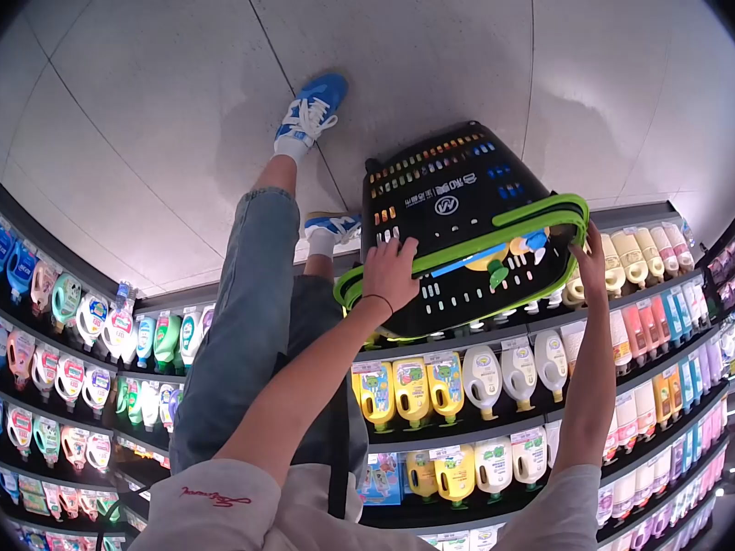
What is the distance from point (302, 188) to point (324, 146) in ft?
0.559

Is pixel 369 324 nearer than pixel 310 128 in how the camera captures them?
Yes

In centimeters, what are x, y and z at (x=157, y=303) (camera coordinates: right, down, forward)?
(-125.6, 17.3, 134.2)

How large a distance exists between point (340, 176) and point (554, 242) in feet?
2.053

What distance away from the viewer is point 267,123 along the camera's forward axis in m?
0.624

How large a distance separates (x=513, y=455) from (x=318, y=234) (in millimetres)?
984

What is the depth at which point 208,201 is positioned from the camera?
0.846 meters

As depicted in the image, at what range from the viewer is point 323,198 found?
0.882 metres

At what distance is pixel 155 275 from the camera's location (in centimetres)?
118.6

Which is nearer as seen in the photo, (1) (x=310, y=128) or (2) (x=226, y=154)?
(1) (x=310, y=128)

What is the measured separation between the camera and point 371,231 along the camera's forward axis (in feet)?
1.959

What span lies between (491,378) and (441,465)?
33.2 cm

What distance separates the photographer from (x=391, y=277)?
0.444 metres

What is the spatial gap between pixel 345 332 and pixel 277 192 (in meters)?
0.253

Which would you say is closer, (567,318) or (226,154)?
(226,154)

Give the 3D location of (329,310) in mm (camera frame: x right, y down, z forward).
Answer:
(-98, 89, 711)

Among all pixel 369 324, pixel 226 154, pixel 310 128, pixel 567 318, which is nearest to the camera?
pixel 369 324

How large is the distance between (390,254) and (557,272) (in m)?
0.449

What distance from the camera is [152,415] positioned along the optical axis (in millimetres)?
1025

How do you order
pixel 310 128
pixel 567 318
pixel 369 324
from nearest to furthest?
pixel 369 324, pixel 310 128, pixel 567 318

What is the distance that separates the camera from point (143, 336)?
1.273 meters

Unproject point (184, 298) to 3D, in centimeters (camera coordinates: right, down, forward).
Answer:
(-98.7, 12.8, 129.0)

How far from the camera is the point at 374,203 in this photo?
633 mm
